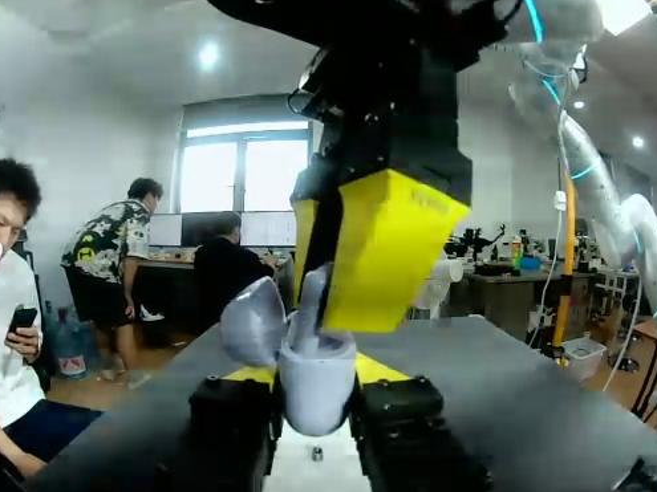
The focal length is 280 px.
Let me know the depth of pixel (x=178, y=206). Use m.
2.98 meters
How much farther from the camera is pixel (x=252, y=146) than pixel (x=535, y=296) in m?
1.59 meters
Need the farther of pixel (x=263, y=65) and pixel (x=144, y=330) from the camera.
pixel (x=263, y=65)
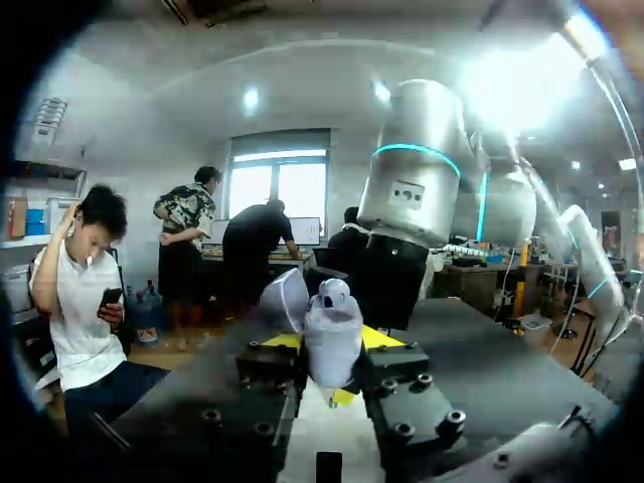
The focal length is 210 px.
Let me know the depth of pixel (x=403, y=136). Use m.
0.17 meters
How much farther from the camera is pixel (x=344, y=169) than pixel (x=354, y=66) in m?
1.32 meters
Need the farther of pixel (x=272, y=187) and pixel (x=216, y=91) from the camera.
pixel (x=272, y=187)
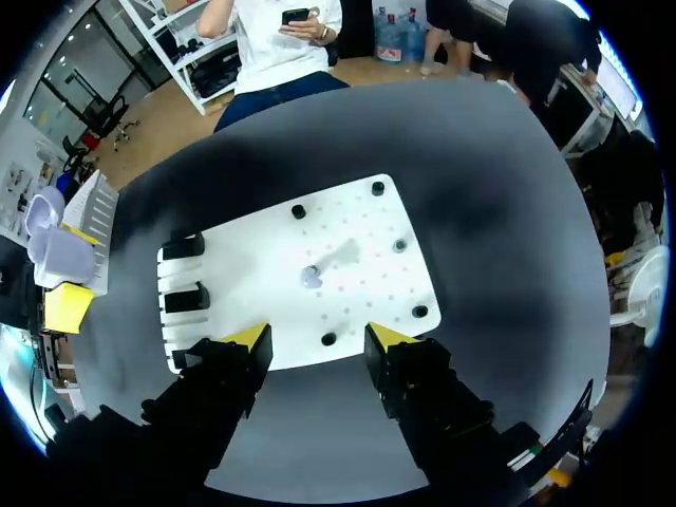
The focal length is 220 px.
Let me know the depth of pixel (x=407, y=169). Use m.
0.23 meters
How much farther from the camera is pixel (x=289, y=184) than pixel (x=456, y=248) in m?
0.05 meters
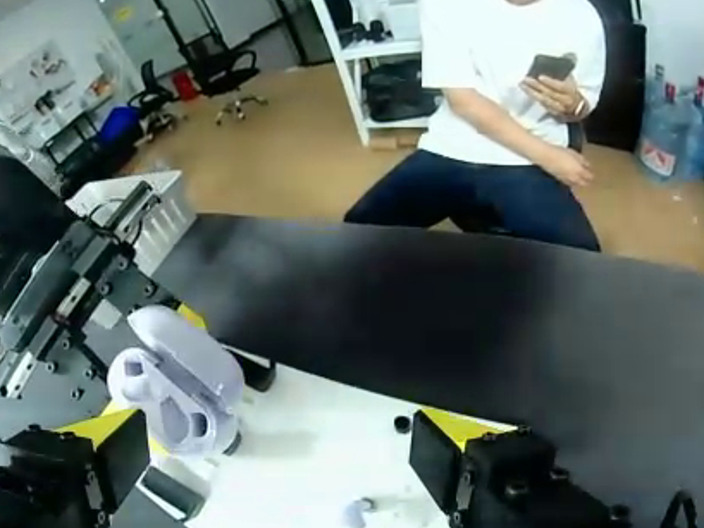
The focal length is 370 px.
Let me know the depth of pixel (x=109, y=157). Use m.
1.84 meters
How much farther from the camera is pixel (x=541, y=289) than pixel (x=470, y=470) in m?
0.22 meters
